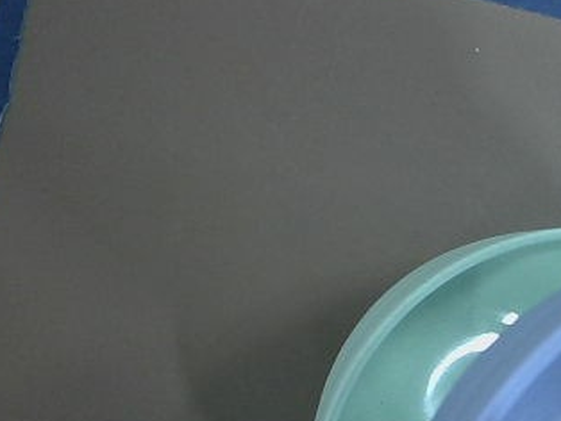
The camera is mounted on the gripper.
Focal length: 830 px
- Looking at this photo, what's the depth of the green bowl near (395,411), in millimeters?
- 274 millimeters.
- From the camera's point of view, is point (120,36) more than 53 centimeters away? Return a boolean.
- False
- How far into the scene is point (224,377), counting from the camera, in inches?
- 11.3 inches.
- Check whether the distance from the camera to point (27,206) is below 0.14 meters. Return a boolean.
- False
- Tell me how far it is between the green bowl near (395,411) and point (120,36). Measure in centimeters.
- 15.1 centimeters.
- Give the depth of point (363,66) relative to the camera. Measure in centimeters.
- 28.0 centimeters.
